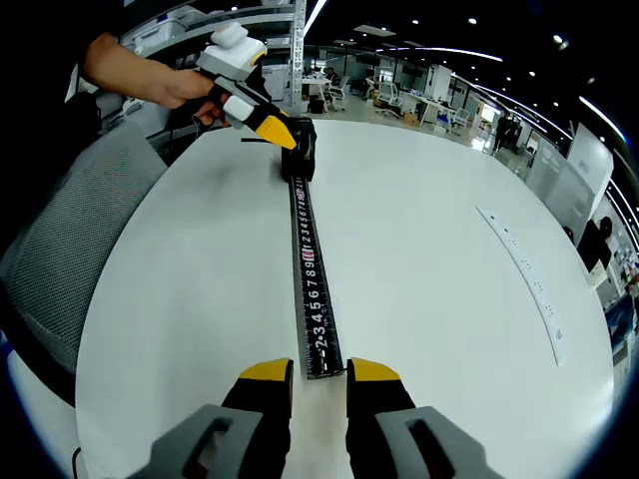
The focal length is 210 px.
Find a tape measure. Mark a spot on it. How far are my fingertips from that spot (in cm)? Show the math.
Where the fingertips would meet: at (328, 350), depth ≈ 12.5 cm
Tape measure: at (324, 363), depth ≈ 12.3 cm
Ahead = object depth − fingertip depth = 12.3 − 12.5 = -0.2 cm
Right of the fingertips ≈ -0.2 cm
Down from the fingertips ≈ 0.8 cm
Distance = √(ahead² + right² + down²) = √((-0.2)² + (-0.2)² + 0.8²) = 0.8 cm
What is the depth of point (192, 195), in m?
0.243
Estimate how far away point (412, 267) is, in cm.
19.1
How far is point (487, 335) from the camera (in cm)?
14.5
